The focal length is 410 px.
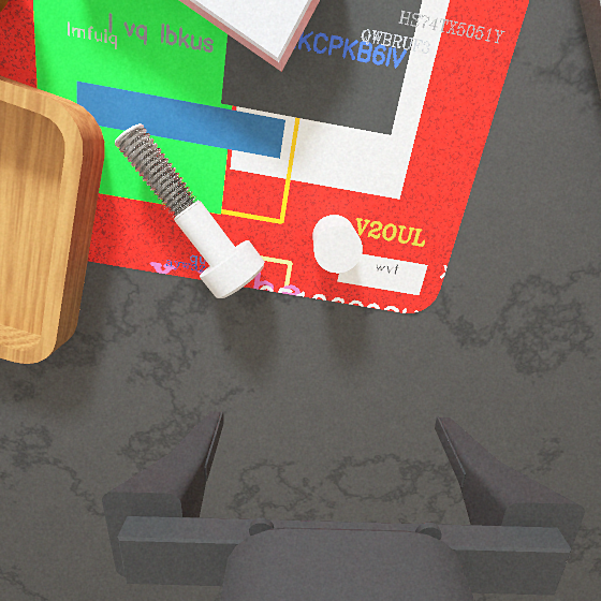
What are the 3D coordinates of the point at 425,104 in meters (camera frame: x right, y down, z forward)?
(0.059, -0.092, 0.195)

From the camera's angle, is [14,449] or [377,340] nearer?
[377,340]

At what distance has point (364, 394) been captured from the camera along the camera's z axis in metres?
0.251

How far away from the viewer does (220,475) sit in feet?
0.901

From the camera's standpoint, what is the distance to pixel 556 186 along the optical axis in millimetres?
208

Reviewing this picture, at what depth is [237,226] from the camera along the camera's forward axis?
0.216m

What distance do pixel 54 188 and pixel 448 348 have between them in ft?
0.745

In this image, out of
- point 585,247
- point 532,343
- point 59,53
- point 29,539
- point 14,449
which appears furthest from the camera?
point 29,539

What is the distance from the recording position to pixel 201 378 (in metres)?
0.248

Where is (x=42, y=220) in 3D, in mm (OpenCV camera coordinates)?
(-132, -41, 212)

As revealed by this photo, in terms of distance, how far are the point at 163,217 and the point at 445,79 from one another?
152 millimetres

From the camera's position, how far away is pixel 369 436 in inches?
10.32

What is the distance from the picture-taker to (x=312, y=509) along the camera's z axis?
0.932 feet

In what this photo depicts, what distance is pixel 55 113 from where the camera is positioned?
0.177 m

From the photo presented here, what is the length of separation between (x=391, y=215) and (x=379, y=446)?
147 mm

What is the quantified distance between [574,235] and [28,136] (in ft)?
0.911
